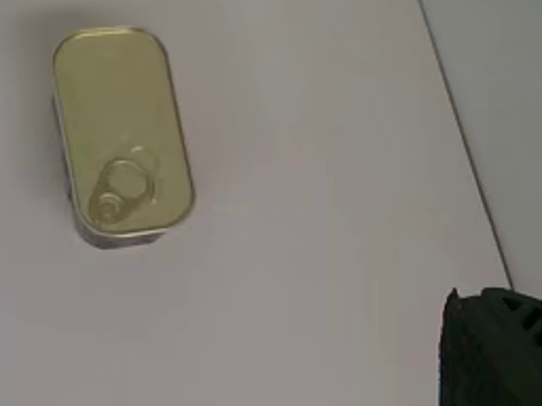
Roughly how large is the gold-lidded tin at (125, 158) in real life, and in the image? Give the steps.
True size ≈ 10.3 cm
Endpoints: (99, 29), (142, 242)
Size in pixels = √((142 − 99)² + (242 − 29)²) = 217 px
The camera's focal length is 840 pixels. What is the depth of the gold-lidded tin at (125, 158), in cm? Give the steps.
Distance from the camera = focal length × true size ÷ size in pixels = 840 × 10.3 ÷ 217 = 39.9 cm
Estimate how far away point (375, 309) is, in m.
0.450
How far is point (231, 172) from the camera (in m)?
0.444
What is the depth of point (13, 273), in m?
0.408
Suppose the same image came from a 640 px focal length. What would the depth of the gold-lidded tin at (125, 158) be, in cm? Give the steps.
Distance from the camera = focal length × true size ÷ size in pixels = 640 × 10.3 ÷ 217 = 30.4 cm
